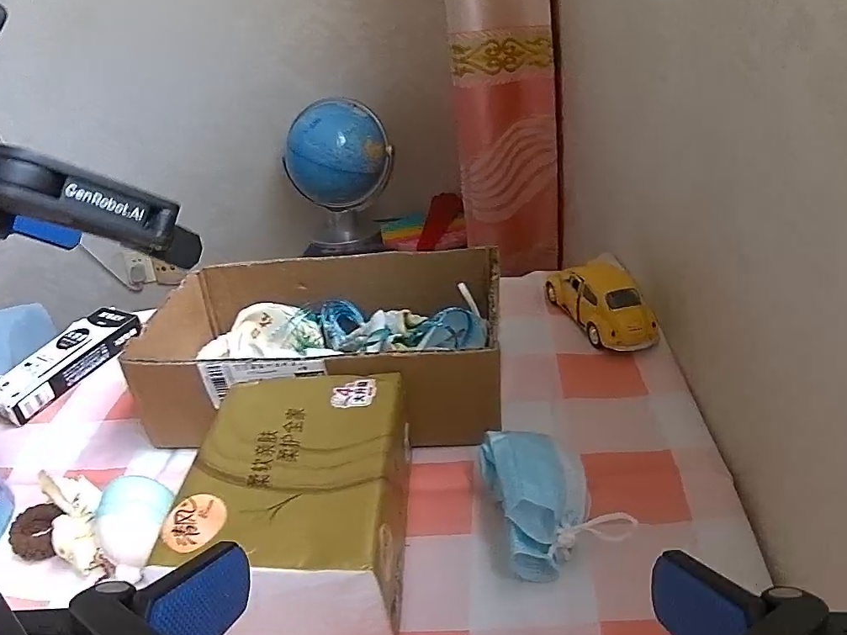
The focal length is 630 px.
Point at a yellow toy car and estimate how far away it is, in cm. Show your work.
Pixel: (604, 304)
Opposite edges: (581, 330), (632, 279)
Size in the image = √((632 − 581)² + (330 − 279)²) = 72 px
Actual size ≈ 5.3 cm
Depth = focal length × actual size ÷ size in the image = 630 × 5.3 ÷ 72 = 46.4 cm
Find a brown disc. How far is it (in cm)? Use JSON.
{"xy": [32, 532], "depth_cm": 30.4}
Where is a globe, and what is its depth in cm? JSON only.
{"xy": [335, 154], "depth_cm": 105.8}
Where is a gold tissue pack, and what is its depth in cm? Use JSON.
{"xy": [305, 487], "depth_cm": 24.8}
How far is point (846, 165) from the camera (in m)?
0.185
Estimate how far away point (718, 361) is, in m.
0.340
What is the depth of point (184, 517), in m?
0.238
